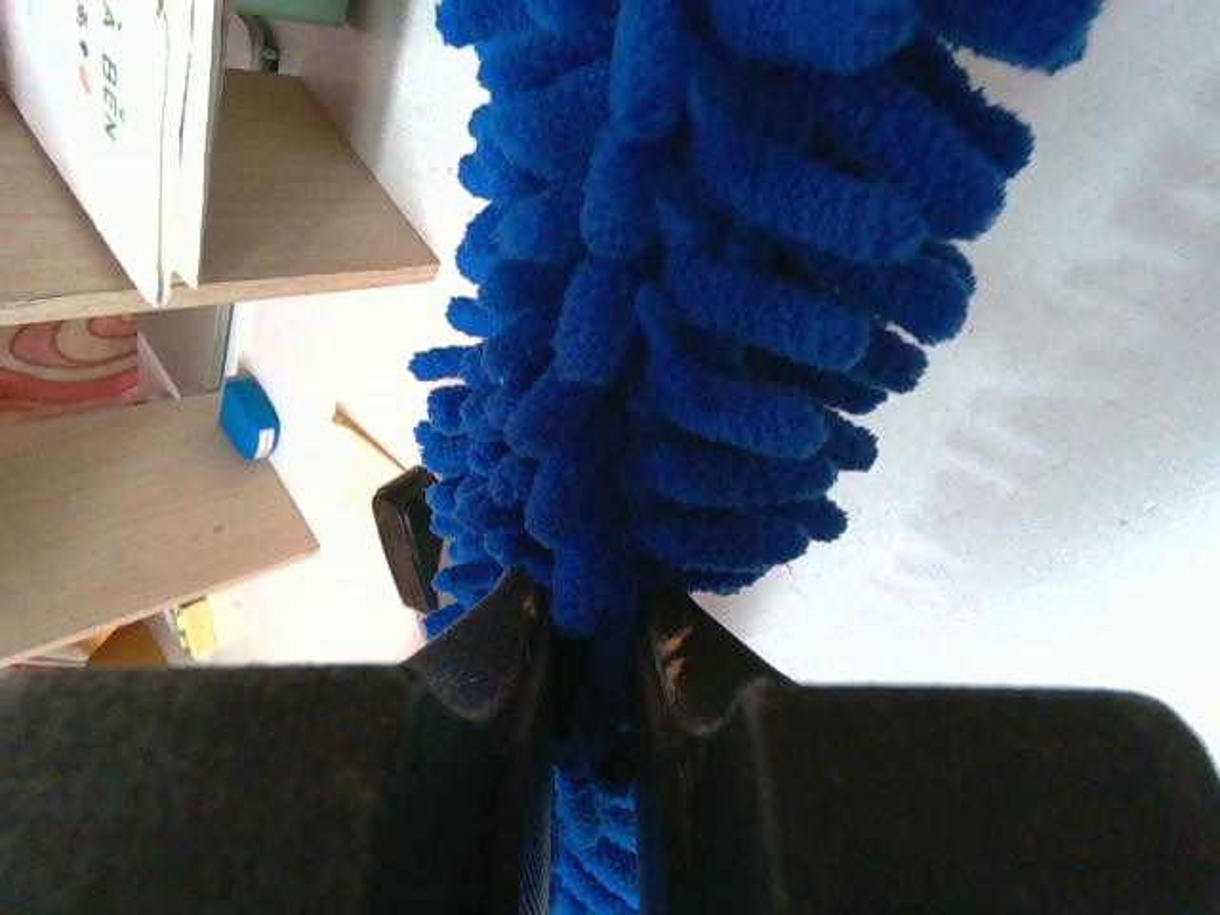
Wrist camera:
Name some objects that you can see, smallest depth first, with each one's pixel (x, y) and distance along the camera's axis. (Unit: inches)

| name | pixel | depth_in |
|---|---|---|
| white book | [121, 96] | 8.5 |
| wooden shelf | [292, 208] | 12.8 |
| wooden shelf | [109, 519] | 18.1 |
| small blue box | [248, 418] | 19.7 |

